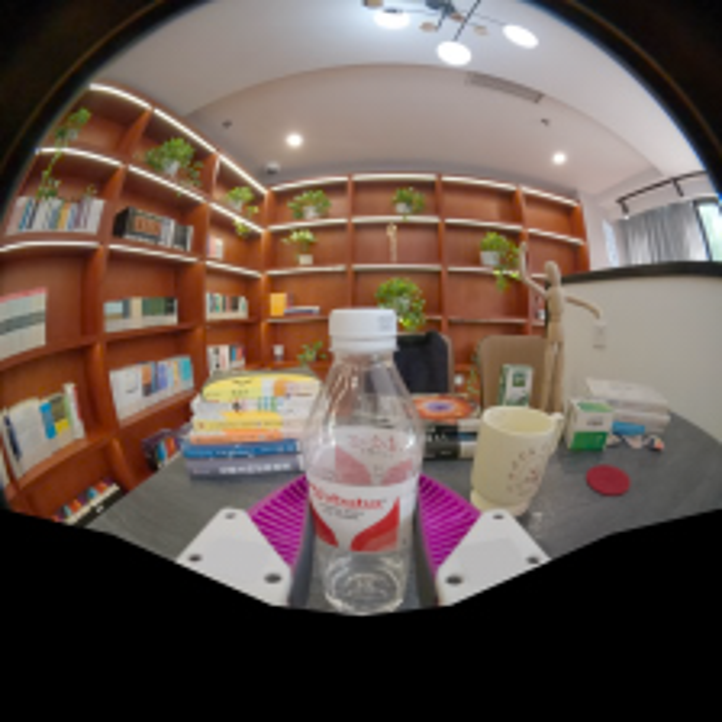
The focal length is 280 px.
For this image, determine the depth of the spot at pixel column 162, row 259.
133.2 cm

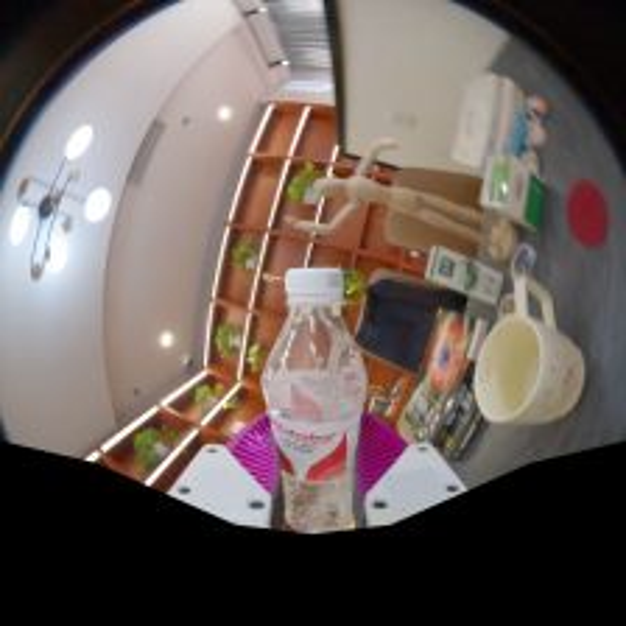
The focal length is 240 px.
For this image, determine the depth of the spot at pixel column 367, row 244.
224.5 cm

